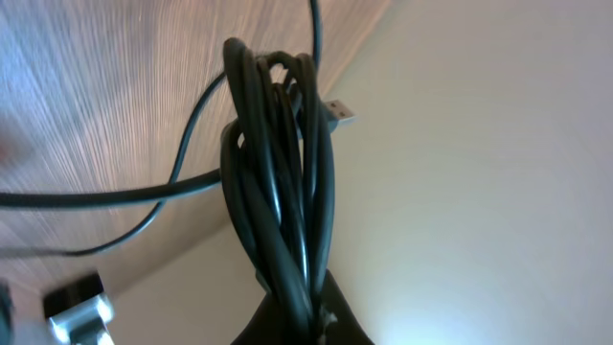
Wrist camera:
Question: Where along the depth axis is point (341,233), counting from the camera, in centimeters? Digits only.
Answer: 76.2

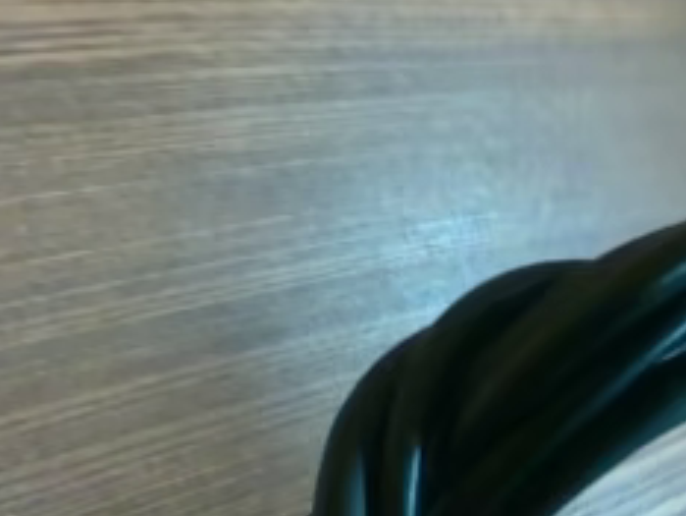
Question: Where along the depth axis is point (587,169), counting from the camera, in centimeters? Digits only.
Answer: 32.9

